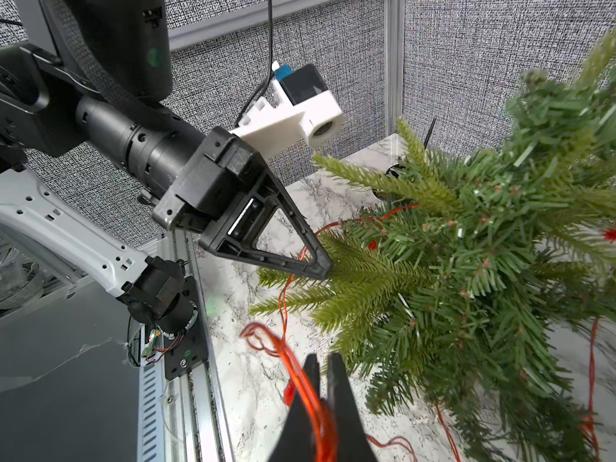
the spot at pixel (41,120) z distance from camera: 0.184 m
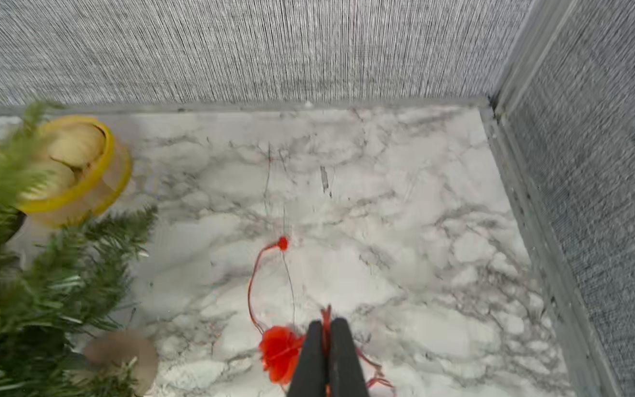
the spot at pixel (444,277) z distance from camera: 0.462 m
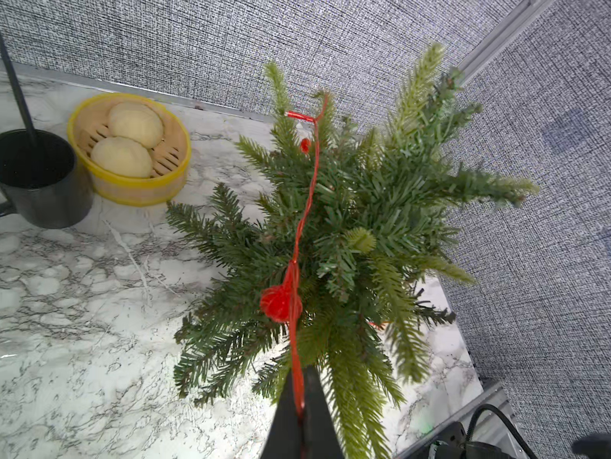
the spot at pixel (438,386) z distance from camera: 0.576 m
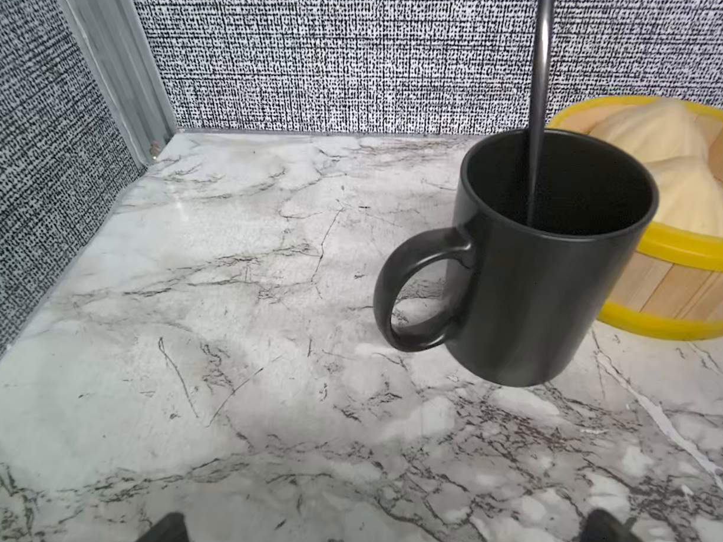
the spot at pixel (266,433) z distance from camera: 0.192 m
